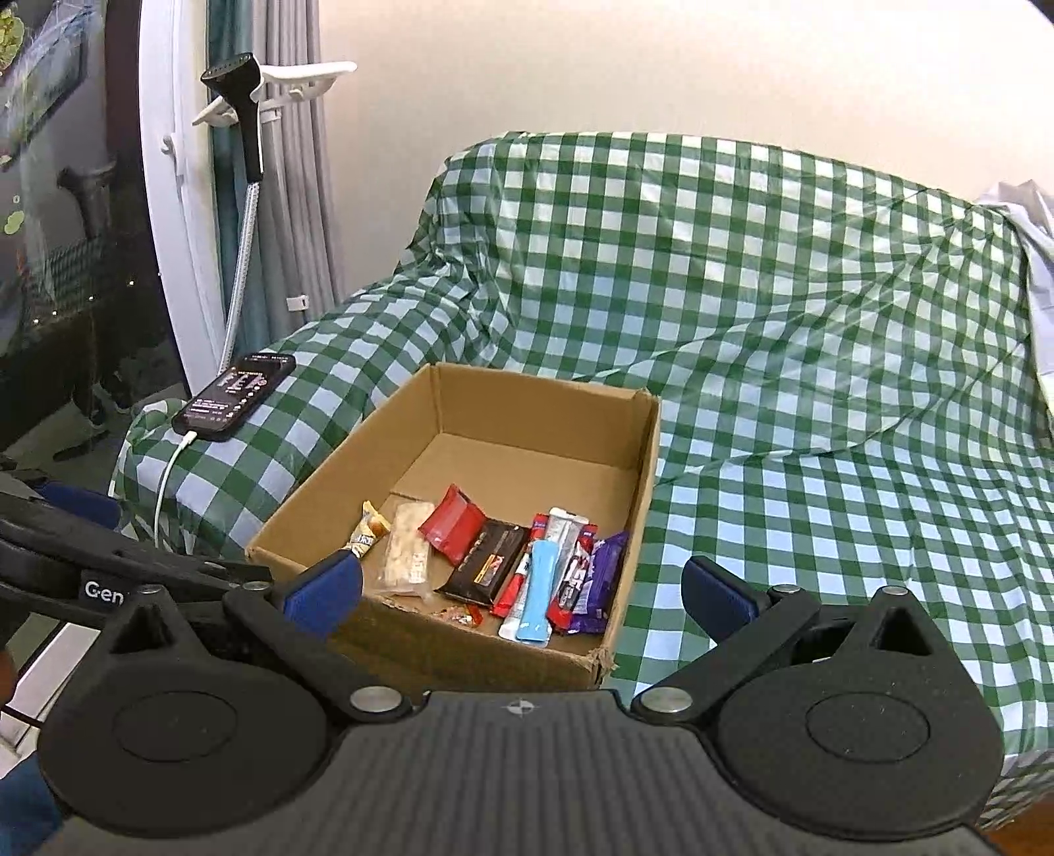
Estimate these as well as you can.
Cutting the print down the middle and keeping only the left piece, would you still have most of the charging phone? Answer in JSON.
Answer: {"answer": "yes"}
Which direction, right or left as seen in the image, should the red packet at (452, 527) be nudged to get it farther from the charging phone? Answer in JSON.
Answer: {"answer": "right"}
